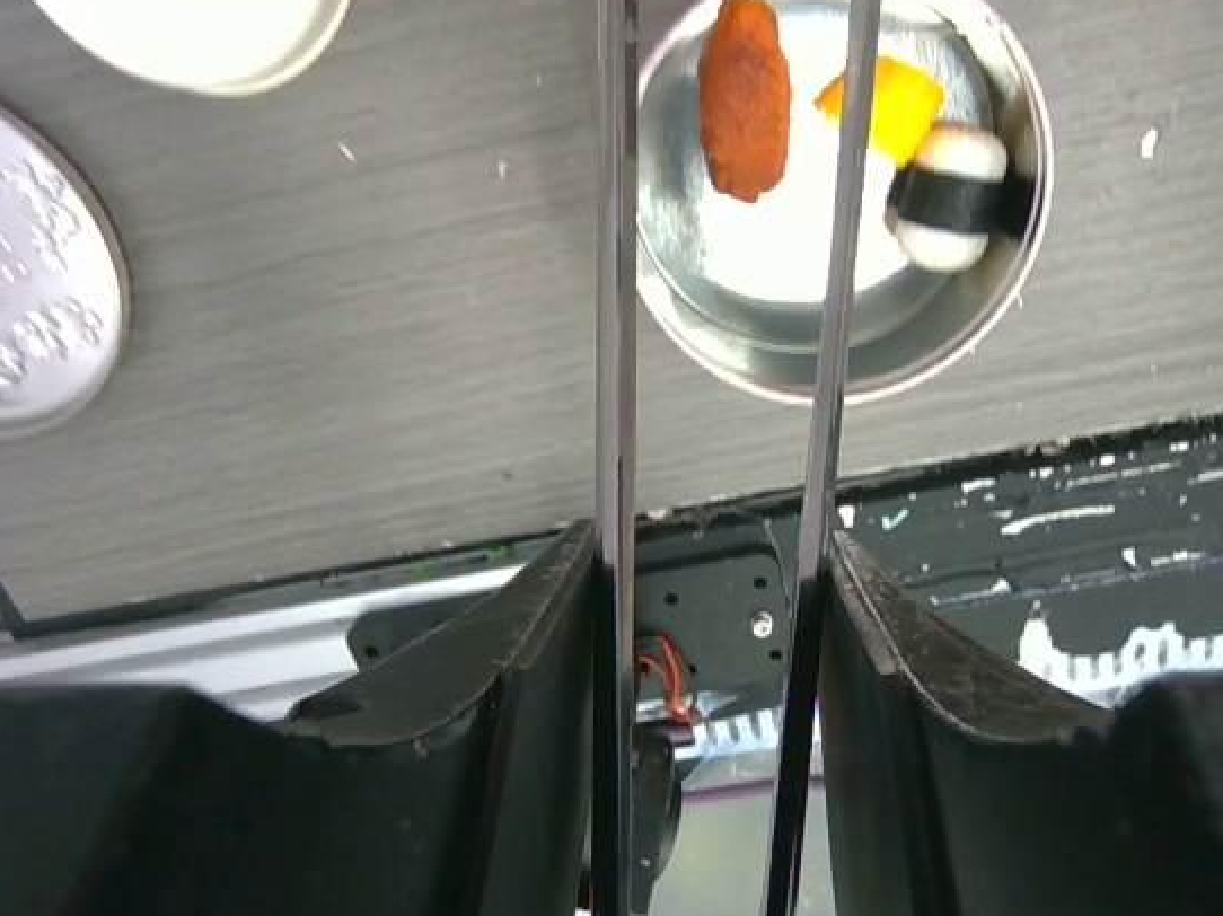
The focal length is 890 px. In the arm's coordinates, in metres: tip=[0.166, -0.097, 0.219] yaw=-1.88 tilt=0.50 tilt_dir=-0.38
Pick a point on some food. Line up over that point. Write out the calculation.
Food: pixel (745, 89)
Where the gripper would land: (693, 284)
Gap right in the image: about 0.017 m
Gap up in the image: about 0.069 m
Image right, in the arm's axes = (cos(yaw), sin(yaw)) = (cos(-1.88), sin(-1.88)) = (-0.304, -0.953)
Image up, in the arm's axes = (-sin(yaw), cos(yaw)) = (0.953, -0.304)
Move = gap right * image right + gap up * image up = 0.017 * (-0.304, -0.953) + 0.069 * (0.953, -0.304) = (0.061, -0.037) m
Goal = tip + move = (0.166, -0.097) + (0.061, -0.037) = (0.227, -0.134) m
Length of the move = sqrt(0.061^2 + (-0.037)^2) = 0.071 m
Already lined up (within 0.02 m)? 0.071 >= 0.02, so no
